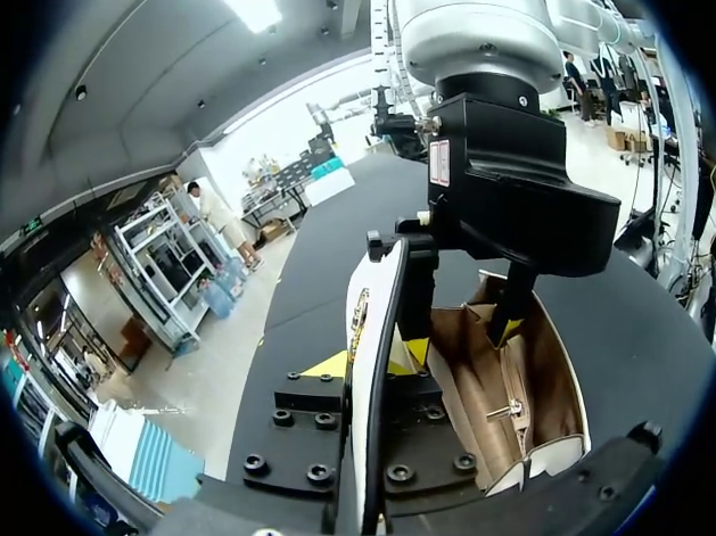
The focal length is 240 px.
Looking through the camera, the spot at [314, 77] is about 4.25 meters away.
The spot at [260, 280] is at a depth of 3.41 meters.
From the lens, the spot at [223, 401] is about 1.53 meters away.
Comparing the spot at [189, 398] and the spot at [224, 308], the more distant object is the spot at [224, 308].
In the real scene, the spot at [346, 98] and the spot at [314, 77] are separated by 4.60 meters, point to point.
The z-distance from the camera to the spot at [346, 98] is 1.24 meters.
